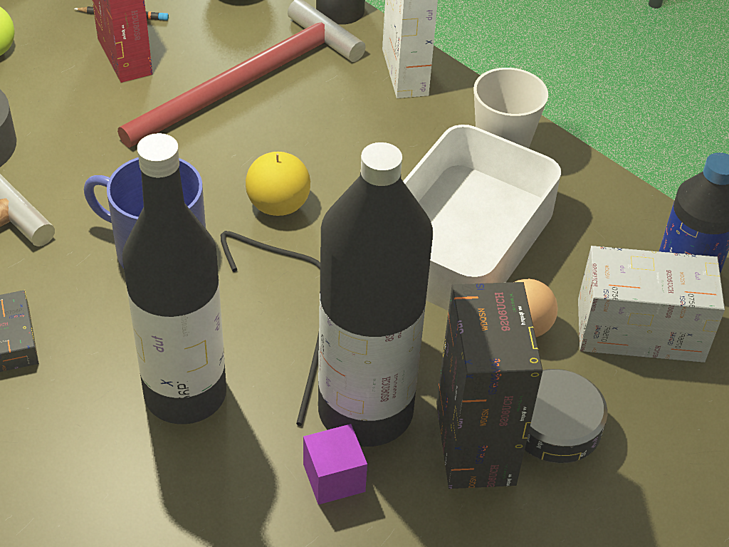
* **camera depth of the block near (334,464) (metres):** 1.07
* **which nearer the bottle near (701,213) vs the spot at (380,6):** bottle near (701,213)
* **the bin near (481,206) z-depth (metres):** 1.34
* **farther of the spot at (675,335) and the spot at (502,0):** spot at (502,0)
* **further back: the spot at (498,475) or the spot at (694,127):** spot at (694,127)
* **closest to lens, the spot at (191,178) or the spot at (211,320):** spot at (211,320)
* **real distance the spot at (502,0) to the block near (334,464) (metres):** 1.75
